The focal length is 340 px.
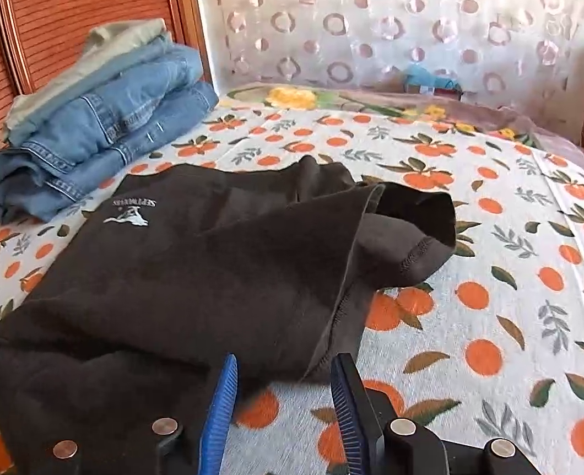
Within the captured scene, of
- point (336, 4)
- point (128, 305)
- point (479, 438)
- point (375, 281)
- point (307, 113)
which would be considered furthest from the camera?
point (336, 4)

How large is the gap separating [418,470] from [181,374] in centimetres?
11.2

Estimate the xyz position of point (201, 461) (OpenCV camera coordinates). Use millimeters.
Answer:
(-20, 50, 62)

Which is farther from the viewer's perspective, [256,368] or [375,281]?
[375,281]

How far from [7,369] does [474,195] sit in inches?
13.82

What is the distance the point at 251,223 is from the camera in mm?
168

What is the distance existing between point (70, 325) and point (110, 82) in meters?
0.273

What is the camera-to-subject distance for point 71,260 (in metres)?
0.220

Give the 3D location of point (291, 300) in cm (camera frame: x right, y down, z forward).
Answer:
(0.0, 2.7, 14.8)

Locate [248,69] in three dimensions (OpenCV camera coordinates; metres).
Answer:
(-0.290, -1.160, 2.120)

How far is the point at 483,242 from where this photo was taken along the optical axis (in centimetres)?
20.6

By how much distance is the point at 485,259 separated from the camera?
0.194 meters

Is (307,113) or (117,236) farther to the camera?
(307,113)

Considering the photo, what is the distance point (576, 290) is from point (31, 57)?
111.0 cm

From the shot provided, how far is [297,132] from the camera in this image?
363mm

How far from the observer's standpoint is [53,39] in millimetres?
652

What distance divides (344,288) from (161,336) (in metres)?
0.090

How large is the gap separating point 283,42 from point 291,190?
2076mm

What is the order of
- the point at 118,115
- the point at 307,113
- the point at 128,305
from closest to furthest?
the point at 128,305, the point at 118,115, the point at 307,113

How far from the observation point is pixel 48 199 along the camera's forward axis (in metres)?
0.277

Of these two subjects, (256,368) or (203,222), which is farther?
(203,222)

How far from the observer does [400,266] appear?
16.8 centimetres

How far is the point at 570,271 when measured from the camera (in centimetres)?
17.8
